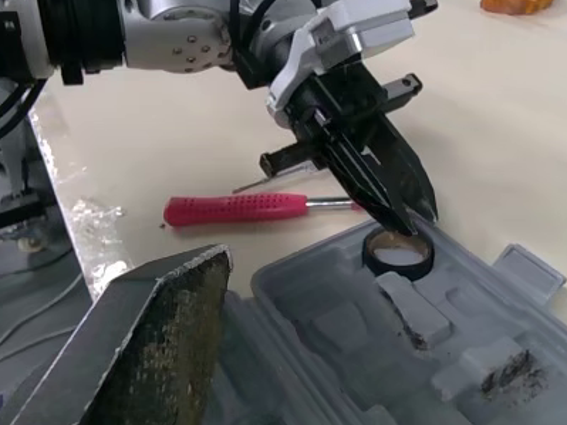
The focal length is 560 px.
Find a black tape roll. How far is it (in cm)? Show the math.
Position in the image: (381, 239)
Edges: (362, 251), (434, 257)
Size in pixels = √((434 - 362)² + (257 - 251)²) = 72 px
Physical size ≈ 4.3 cm
Distance = focal length · physical size / size in pixels = 560 · 4.3 / 72 = 33.4 cm
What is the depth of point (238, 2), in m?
0.332
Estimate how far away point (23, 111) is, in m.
0.332
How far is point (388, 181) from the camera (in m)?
0.334
